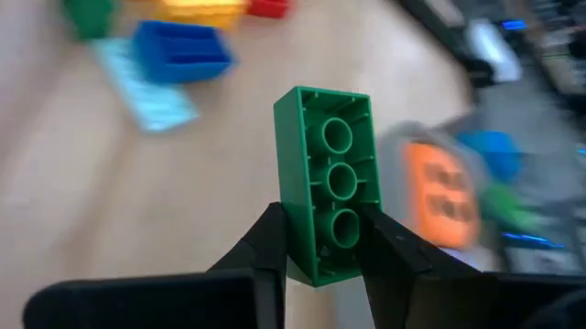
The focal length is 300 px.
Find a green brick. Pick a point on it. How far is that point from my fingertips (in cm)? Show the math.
Where the fingertips would meet: at (323, 216), depth ≈ 10.9 cm
Green brick: at (324, 133), depth ≈ 10.4 cm
Ahead = object depth - fingertip depth = 10.4 - 10.9 = -0.5 cm
Right of the fingertips ≈ 0.0 cm
Down from the fingertips ≈ -3.0 cm
Total distance = √(ahead² + right² + down²) = √((-0.5)² + 0.0² + (-3.0)²) = 3.0 cm
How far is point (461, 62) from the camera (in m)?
0.586
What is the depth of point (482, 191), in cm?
29.4
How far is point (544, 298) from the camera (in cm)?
3.5
